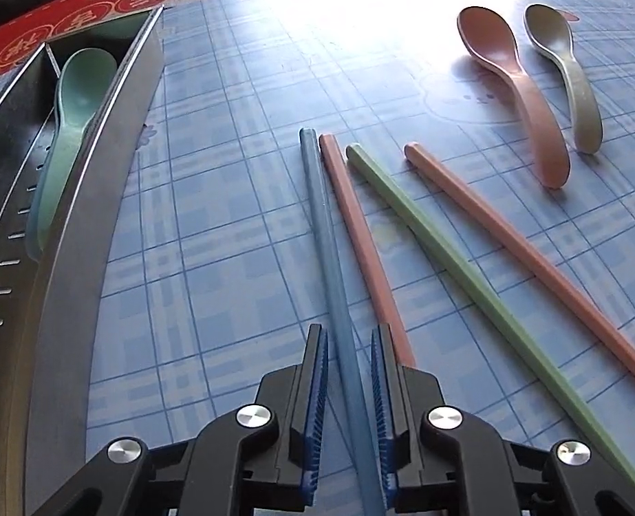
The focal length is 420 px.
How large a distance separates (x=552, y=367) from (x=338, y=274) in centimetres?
7.9

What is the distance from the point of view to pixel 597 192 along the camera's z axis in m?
0.162

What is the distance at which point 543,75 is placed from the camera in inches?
8.56

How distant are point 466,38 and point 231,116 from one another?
14.6 cm

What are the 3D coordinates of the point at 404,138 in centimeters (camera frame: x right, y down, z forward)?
(4.0, -5.5, 18.8)

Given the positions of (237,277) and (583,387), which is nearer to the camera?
(583,387)

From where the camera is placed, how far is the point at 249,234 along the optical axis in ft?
0.532

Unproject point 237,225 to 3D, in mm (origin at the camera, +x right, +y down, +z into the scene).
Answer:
(-32, -13, 165)

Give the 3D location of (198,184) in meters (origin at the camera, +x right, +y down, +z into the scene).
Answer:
(-0.053, -0.032, 0.180)

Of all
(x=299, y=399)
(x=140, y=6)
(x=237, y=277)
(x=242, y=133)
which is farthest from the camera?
(x=140, y=6)

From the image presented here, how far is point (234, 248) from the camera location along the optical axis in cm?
15.9

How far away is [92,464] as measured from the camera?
67 millimetres

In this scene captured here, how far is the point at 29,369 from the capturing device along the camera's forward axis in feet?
0.300

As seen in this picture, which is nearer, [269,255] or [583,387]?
[583,387]

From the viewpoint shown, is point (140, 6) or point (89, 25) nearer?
point (89, 25)

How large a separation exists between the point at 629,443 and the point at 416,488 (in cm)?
9.3

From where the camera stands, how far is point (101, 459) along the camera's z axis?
6.8cm

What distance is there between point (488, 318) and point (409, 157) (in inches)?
3.13

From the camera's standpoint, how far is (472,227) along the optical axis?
156 millimetres

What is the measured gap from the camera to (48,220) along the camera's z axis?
0.149 m

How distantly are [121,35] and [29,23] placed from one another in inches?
11.72

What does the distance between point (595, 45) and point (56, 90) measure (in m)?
0.377

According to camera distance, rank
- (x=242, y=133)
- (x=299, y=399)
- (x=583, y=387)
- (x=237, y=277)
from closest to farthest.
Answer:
(x=299, y=399)
(x=583, y=387)
(x=237, y=277)
(x=242, y=133)
